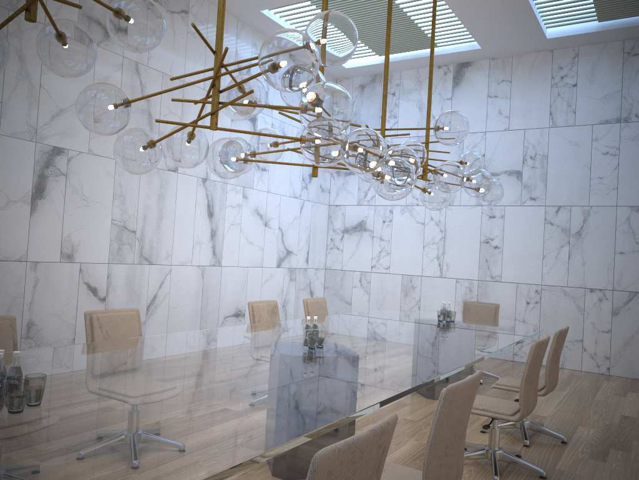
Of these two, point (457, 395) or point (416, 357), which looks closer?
point (457, 395)

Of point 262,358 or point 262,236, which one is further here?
point 262,236

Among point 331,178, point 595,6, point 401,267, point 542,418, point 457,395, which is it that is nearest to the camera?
point 457,395

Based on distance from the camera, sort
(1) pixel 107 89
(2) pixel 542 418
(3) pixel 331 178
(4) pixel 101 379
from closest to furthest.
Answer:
(4) pixel 101 379, (1) pixel 107 89, (2) pixel 542 418, (3) pixel 331 178

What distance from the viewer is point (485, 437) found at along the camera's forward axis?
4.82m

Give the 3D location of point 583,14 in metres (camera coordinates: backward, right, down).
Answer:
(-7.76, 3.70, -3.16)

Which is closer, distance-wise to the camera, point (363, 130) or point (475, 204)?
point (363, 130)

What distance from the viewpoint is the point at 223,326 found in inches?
330

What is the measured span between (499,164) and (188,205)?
509 cm

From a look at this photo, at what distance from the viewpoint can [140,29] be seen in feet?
8.75

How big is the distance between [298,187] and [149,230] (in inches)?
137

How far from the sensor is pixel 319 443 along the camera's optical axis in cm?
371

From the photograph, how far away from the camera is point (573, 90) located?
340 inches

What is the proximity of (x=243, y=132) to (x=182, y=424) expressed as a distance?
5.46ft

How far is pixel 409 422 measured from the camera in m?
5.15

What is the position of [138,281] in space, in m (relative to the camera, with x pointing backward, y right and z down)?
(-7.00, -2.29, 0.53)

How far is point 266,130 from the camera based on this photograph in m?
4.33

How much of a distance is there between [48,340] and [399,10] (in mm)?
6352

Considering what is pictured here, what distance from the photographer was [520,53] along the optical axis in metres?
9.06

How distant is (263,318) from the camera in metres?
5.64

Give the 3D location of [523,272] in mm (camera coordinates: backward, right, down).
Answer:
(-8886, 3272, 526)

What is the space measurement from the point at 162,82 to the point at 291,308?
450 centimetres

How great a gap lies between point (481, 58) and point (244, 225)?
16.1 ft
